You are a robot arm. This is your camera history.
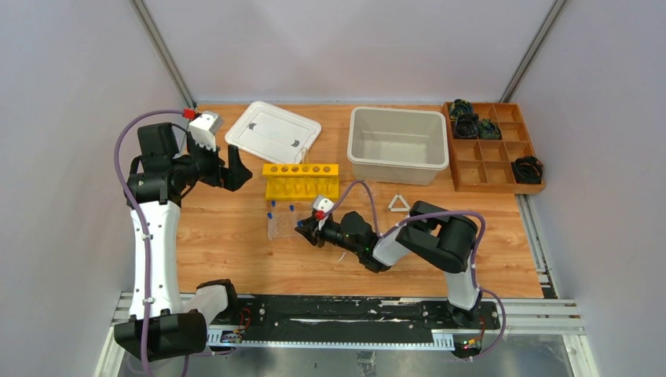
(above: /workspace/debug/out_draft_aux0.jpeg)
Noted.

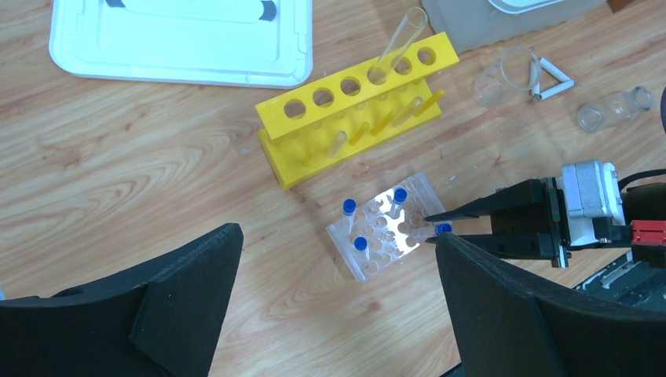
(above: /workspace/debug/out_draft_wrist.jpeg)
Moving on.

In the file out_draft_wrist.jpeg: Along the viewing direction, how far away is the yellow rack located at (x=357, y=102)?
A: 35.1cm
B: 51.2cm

A

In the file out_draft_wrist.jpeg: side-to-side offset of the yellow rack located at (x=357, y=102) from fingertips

right by 1.6cm

